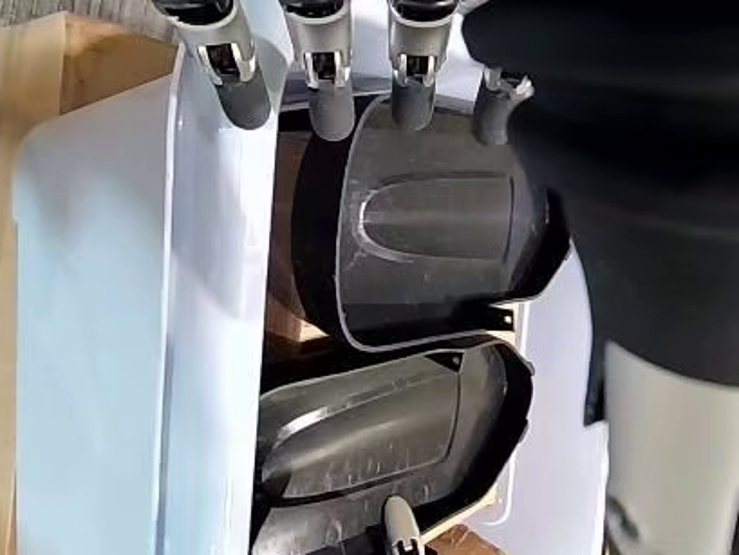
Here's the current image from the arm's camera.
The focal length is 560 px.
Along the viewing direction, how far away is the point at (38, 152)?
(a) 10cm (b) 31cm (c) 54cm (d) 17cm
(b) 31cm
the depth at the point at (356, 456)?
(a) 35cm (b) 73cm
(a) 35cm
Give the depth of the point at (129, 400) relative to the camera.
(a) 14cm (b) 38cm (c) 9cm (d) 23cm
(d) 23cm
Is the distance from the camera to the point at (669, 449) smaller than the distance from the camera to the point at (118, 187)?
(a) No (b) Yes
(b) Yes
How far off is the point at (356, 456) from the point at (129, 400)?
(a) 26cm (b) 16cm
(b) 16cm
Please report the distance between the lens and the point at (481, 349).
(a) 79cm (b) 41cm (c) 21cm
(b) 41cm
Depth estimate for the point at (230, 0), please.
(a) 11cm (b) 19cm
(a) 11cm
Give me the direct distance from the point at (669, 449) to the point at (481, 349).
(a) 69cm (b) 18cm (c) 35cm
(c) 35cm
